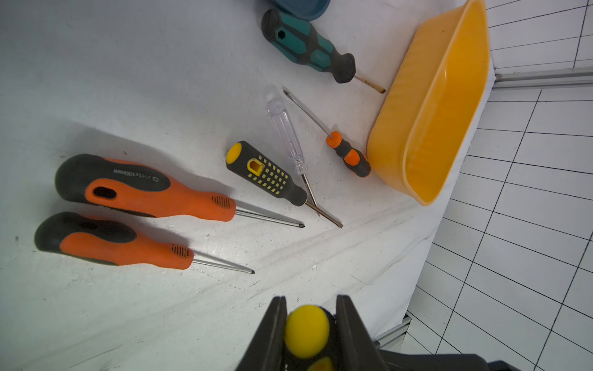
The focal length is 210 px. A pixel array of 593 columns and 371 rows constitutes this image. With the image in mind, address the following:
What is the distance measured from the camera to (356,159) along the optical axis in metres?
0.25

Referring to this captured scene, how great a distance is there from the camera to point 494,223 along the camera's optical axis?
571 millimetres

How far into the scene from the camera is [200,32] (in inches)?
5.73

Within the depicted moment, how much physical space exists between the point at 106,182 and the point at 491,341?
2.661 ft

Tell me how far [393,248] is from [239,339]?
343 mm

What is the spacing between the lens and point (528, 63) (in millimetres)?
521

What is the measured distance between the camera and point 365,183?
319 mm

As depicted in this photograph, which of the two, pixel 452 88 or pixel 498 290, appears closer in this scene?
pixel 452 88

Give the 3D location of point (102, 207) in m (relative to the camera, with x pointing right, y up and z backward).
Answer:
(-0.136, -0.013, -0.139)

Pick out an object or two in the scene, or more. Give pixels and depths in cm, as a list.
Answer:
- dotted black-yellow (266, 175): 17.8 cm
- small orange screwdriver (348, 154): 24.9 cm

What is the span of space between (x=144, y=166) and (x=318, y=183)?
173mm

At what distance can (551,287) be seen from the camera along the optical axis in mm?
477

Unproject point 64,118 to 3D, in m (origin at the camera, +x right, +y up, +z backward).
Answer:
(-0.138, 0.036, -0.118)

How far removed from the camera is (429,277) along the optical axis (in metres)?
0.66

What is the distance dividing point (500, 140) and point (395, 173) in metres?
0.57

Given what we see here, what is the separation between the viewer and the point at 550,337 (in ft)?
1.52

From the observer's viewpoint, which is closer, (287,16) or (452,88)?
(287,16)

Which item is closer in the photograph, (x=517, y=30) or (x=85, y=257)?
(x=85, y=257)
